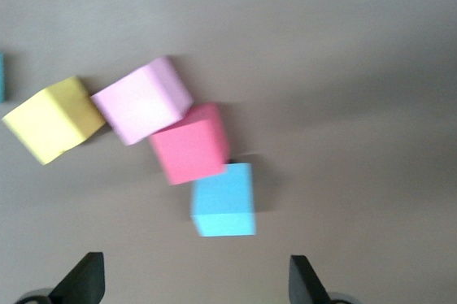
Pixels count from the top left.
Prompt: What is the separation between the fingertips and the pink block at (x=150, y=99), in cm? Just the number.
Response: 18.4

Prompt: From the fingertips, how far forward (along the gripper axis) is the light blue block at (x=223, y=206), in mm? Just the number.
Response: 164

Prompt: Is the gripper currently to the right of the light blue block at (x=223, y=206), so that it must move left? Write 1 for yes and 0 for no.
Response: 0

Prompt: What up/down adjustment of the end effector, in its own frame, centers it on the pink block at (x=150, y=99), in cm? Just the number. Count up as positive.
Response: 10.0

